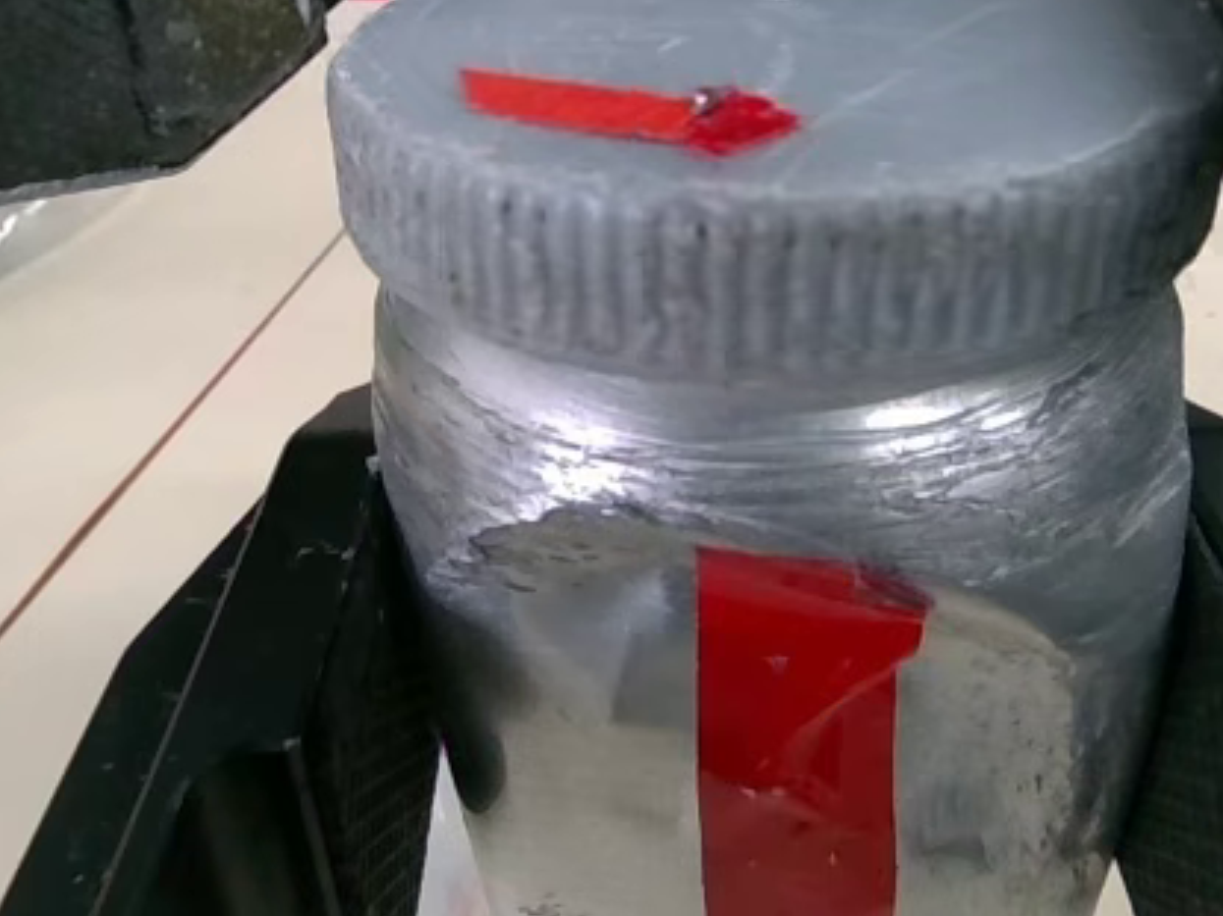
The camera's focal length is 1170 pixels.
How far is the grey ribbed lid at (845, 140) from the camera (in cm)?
5.8
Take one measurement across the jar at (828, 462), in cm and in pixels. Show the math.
Real size ≈ 4.6 cm
Opposite edges: (381, 462), (1186, 462)
Size in the image = 1186 - 381 = 805 px
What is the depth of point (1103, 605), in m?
0.062
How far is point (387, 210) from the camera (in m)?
0.058
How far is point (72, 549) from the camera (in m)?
0.297
